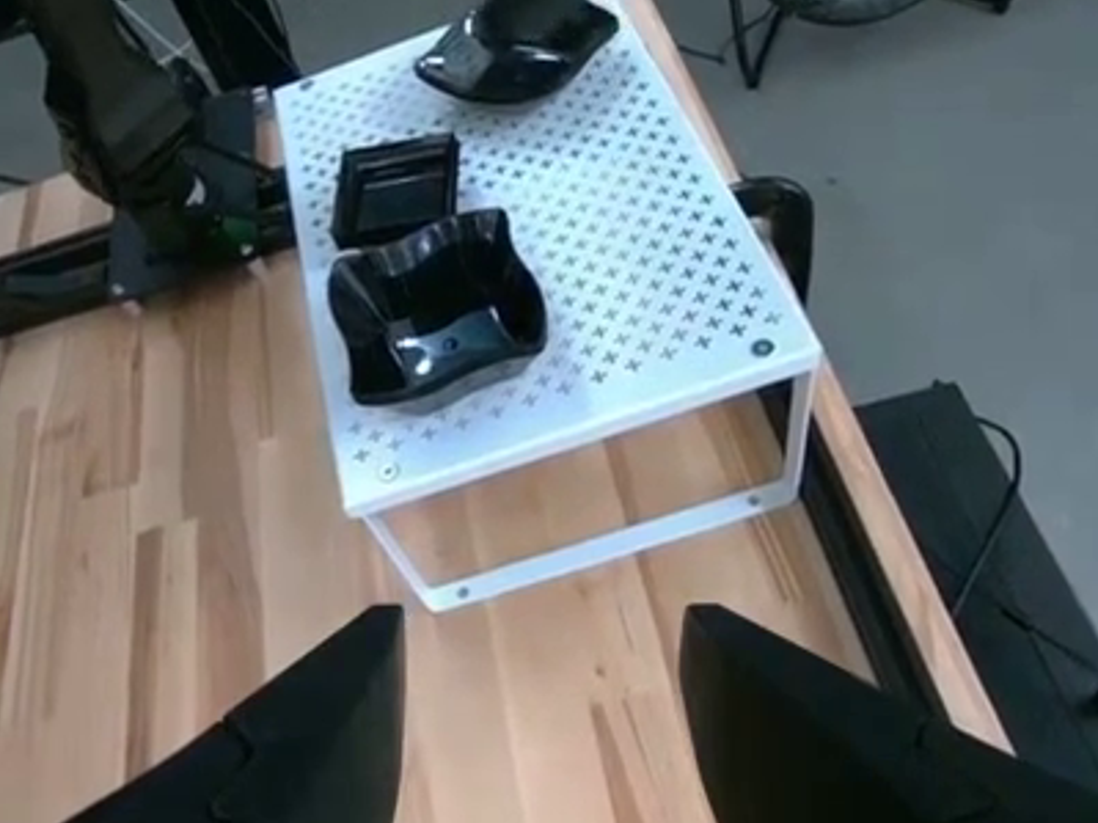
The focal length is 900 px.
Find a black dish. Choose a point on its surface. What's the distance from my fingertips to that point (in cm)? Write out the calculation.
Where the fingertips would meet: pixel (558, 636), depth ≈ 10.9 cm
Black dish: pixel (438, 306), depth ≈ 42.9 cm
Forward = object depth − fingertip depth = 42.9 − 10.9 = 32.0 cm
Right of the fingertips ≈ -2.7 cm
Down from the fingertips ≈ -10.3 cm
Total distance = √(forward² + right² + down²) = √(32.0² + (-2.7)² + (-10.3)²) = 33.7 cm
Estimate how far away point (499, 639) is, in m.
0.49
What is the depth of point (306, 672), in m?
0.09
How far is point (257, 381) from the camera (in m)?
0.64
